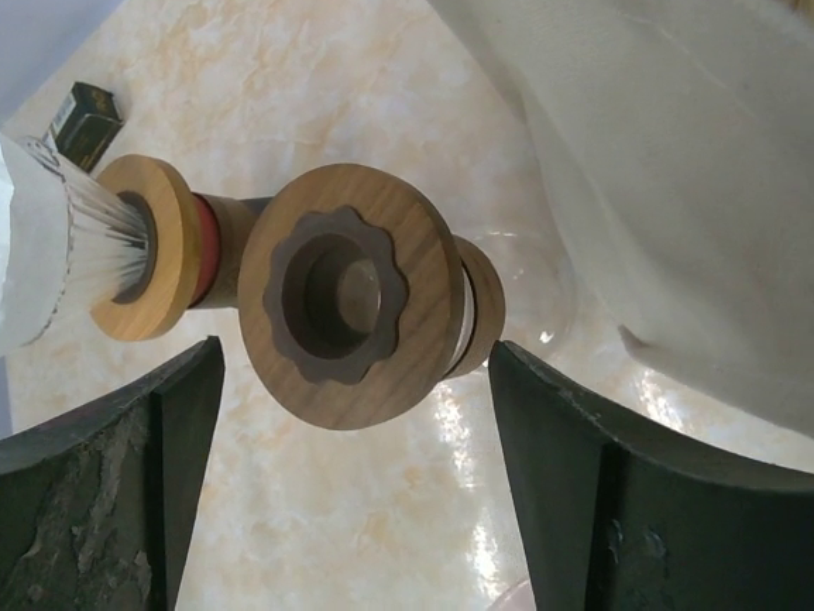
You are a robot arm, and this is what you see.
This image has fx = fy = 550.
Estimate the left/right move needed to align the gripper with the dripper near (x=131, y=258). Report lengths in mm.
It's 113 millimetres to the left.
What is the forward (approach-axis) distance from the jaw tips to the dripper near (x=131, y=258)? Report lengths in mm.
Around 100 millimetres to go.
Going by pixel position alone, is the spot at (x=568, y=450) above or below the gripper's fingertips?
The spot at (x=568, y=450) appears below the gripper's fingertips in the image.
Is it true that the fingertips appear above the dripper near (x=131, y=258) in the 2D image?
No.
